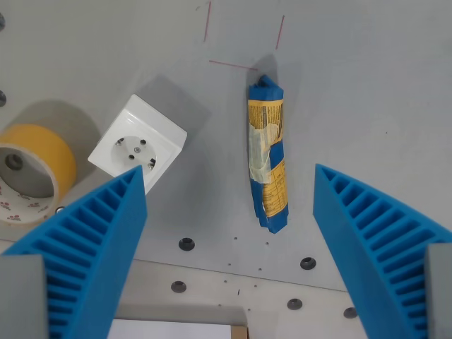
the white socket box camera range: 15 in
physical length of the blue bag: 6 in
the blue bag depth: 16 in
true distance the blue bag at [267, 154] to the white socket box at [138, 145]: 5 in
